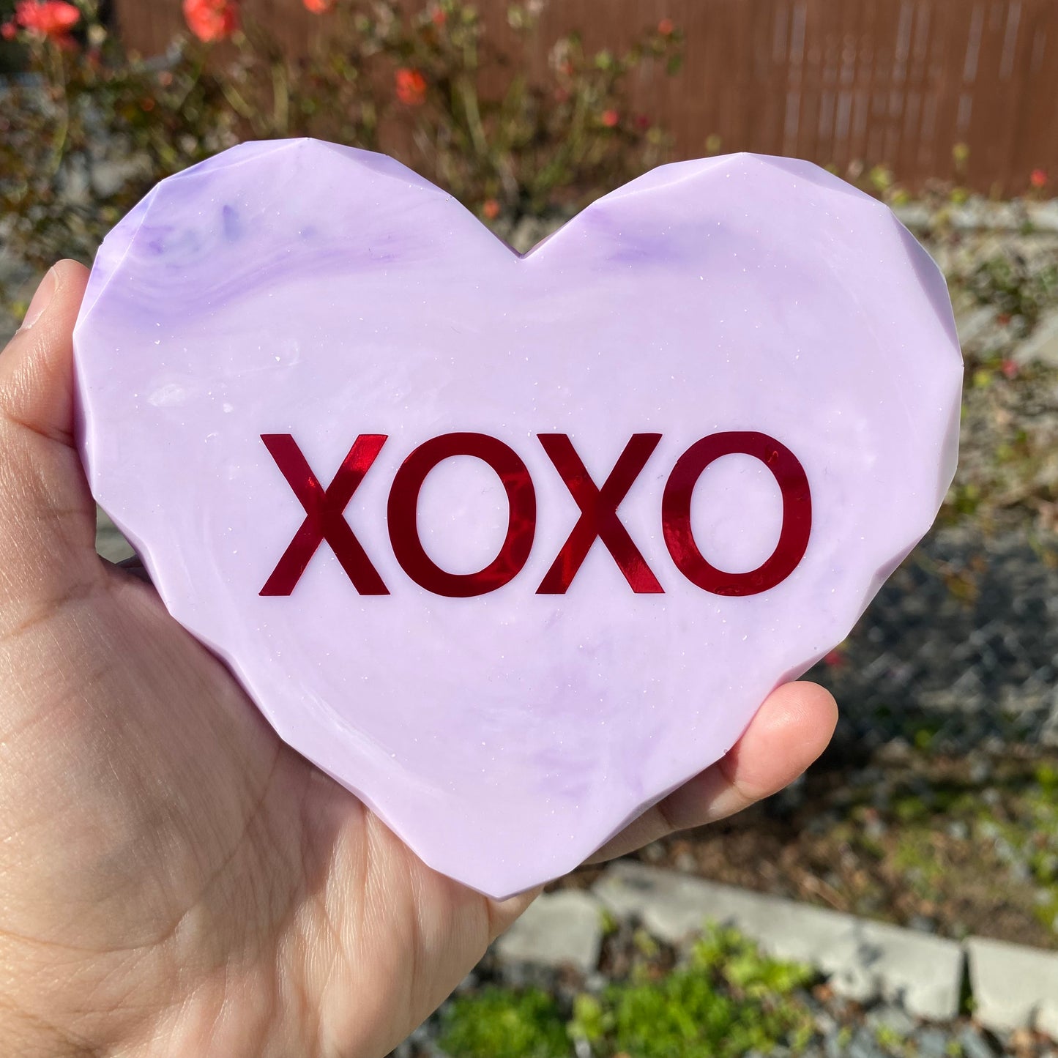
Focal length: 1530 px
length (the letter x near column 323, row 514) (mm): 23
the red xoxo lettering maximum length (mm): 73
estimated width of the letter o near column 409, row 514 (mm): 21
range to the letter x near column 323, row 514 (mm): 221
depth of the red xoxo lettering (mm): 222
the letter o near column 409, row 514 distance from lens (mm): 221
